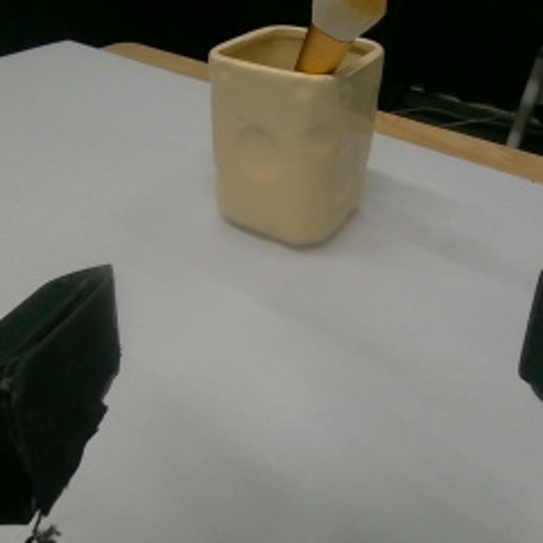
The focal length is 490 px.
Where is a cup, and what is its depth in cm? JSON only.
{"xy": [297, 134], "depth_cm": 25.8}
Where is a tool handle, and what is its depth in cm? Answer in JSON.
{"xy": [331, 28], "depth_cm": 21.9}
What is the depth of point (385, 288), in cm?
28.8
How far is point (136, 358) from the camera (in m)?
0.244
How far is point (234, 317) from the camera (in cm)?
26.7
